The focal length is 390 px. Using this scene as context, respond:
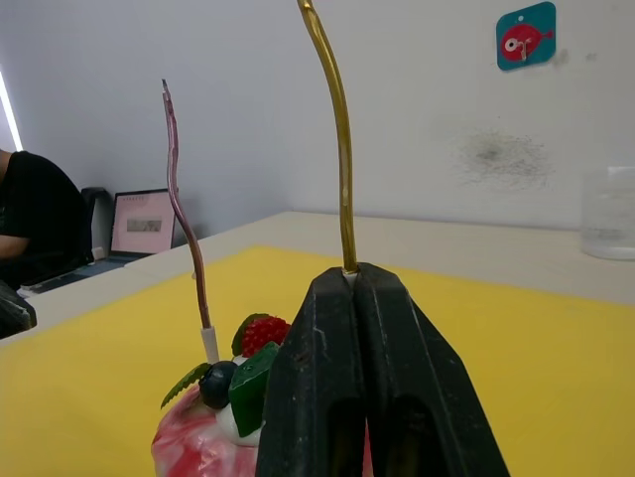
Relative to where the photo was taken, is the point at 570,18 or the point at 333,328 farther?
the point at 570,18

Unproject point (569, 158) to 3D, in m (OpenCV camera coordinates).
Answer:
(0.353, -0.107, 0.534)

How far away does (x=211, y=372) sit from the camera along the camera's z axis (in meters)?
0.125

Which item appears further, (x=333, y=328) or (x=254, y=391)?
(x=254, y=391)

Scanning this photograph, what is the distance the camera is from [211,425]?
116 mm

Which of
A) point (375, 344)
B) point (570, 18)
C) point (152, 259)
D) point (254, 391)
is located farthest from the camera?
point (152, 259)

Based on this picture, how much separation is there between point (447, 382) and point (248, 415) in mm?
69

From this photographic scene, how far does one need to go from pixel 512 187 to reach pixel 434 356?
0.606m

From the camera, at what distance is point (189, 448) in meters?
0.113

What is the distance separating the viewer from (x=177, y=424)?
124 mm

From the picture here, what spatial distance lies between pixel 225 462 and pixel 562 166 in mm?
596

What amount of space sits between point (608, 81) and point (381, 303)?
0.585 m

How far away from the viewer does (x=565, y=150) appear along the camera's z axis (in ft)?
1.756

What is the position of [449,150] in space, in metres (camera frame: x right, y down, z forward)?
(0.222, -0.141, 0.645)

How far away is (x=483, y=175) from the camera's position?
61.8 cm

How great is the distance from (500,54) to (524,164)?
16.5cm

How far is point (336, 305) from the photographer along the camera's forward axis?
73 millimetres

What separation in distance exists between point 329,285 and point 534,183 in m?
0.594

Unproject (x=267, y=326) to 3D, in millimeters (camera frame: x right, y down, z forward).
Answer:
(-18, 33, 137)

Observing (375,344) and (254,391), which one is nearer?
(375,344)

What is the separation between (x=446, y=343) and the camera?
2.67 inches

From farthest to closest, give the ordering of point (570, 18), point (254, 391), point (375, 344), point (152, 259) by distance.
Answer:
point (152, 259) → point (570, 18) → point (254, 391) → point (375, 344)

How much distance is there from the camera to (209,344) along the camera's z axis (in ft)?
0.494
